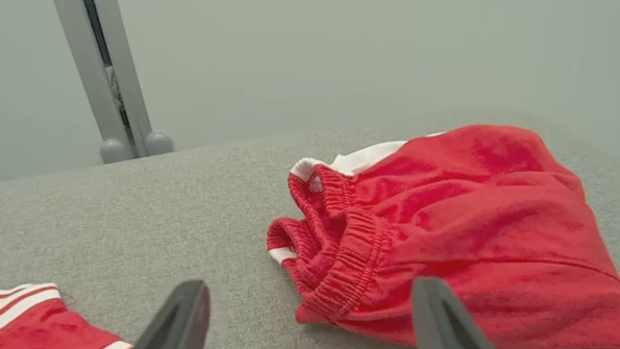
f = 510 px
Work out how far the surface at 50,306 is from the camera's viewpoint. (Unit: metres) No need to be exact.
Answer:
About 0.26 metres.
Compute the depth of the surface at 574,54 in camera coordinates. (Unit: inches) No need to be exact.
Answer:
Estimated at 34 inches.
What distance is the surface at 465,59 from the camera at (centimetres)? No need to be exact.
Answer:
Its depth is about 85 centimetres.
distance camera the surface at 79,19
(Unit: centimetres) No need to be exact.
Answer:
Depth: 73 centimetres.
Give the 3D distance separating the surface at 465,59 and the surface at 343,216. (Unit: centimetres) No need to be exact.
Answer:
Best guess: 66 centimetres.
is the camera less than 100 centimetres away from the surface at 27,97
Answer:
yes
